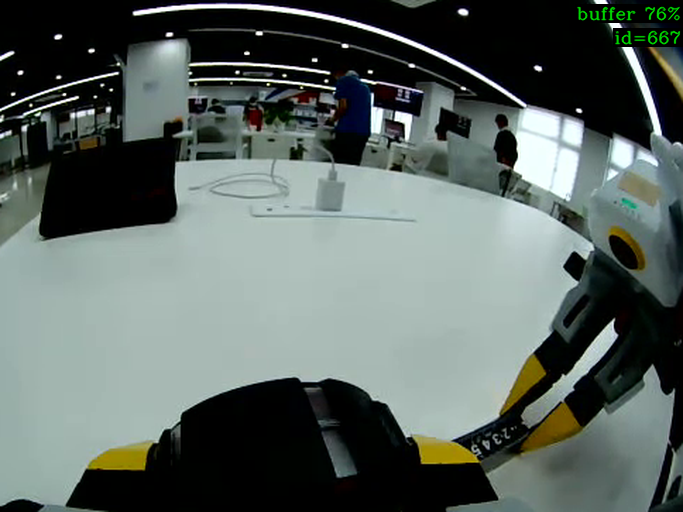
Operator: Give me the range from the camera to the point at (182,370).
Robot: 6.3in
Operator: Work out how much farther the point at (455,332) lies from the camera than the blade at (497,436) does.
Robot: 4.4in
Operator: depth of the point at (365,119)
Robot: 111.9in
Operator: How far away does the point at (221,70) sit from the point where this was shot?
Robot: 195.0in
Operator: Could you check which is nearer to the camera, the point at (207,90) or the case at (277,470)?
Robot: The case at (277,470)
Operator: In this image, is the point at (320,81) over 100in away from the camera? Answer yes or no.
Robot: Yes
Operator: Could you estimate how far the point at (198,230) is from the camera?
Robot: 14.3in
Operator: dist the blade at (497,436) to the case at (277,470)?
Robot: 6.1in
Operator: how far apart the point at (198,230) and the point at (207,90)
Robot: 242.8in
